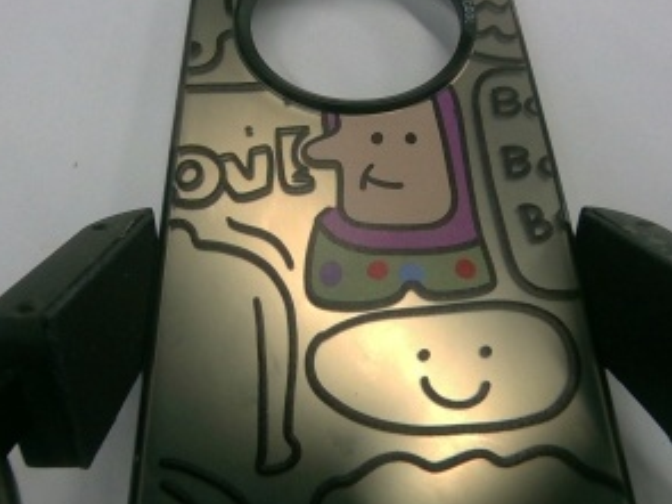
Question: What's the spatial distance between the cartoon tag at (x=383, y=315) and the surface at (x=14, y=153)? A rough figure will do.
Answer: 4 inches

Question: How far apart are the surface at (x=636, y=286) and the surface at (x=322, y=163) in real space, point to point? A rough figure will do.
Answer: 2 inches

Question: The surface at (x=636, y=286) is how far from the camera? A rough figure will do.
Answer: 3 inches

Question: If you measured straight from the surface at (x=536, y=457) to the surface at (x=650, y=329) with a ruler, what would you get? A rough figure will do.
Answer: 1 inch

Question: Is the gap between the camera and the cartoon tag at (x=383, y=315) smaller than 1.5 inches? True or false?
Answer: false

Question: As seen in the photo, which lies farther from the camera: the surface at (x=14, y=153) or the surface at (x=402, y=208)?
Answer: the surface at (x=14, y=153)

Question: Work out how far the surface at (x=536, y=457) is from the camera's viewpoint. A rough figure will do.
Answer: 3 inches

